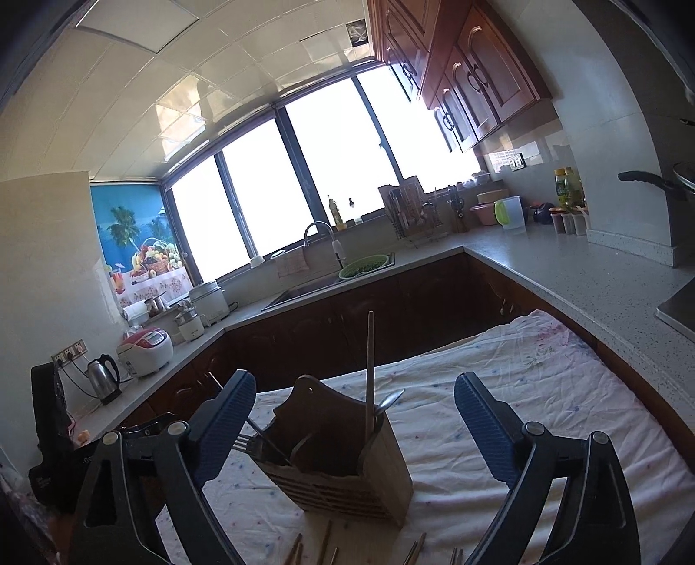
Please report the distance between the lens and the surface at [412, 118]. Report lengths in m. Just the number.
1.647
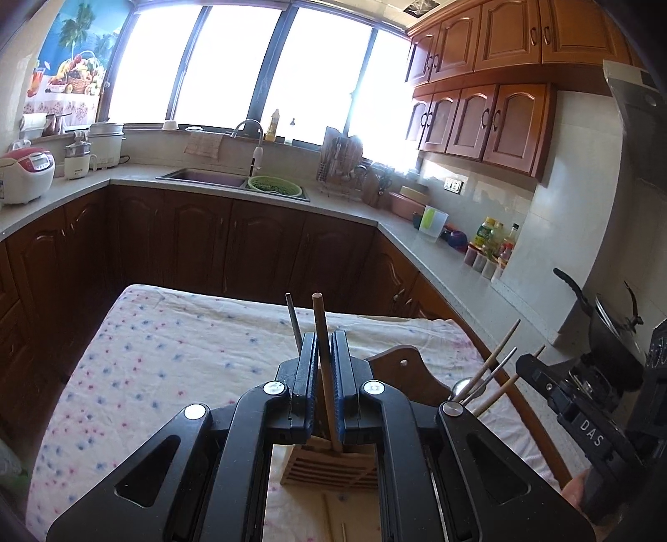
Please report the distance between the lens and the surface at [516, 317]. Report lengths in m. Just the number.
0.655
